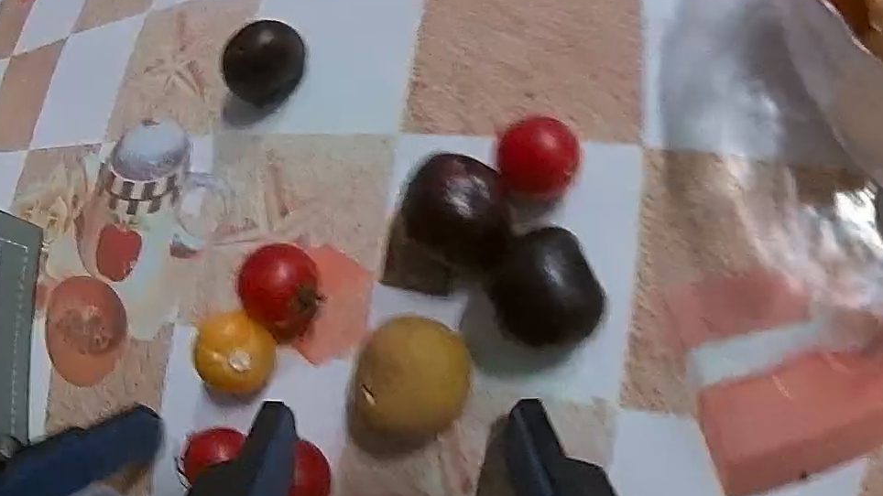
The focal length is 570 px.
**Does a push to the left in the image carry the red tomato at pixel (537, 160) toward or away from the yellow tomato at pixel (231, 346)?**
toward

**If a spotlight crossed the photo starting at the right edge, would it light the yellow tomato at pixel (231, 346) after or before lighting the centre?**
after

**Which side of the photo, top or bottom, should a crop start from so that the red tomato at pixel (537, 160) disappears before the yellow tomato at pixel (231, 346)?**
top

